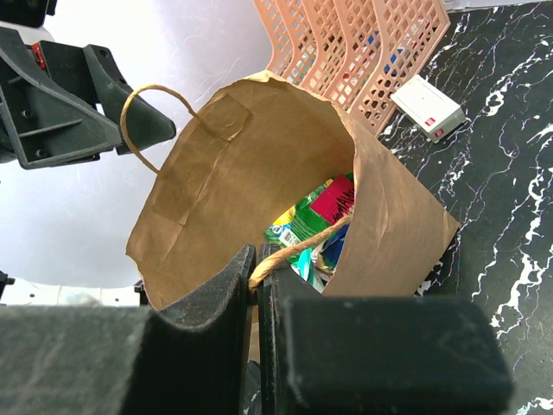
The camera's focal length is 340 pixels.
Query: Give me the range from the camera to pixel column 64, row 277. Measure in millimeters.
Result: 802 millimeters
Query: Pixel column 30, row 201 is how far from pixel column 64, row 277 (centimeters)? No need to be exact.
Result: 20 centimeters
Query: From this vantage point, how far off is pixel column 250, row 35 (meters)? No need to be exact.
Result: 0.85 meters
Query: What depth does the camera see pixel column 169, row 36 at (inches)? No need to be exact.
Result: 30 inches
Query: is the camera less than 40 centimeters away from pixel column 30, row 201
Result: nope
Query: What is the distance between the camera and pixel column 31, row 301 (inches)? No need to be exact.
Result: 20 inches
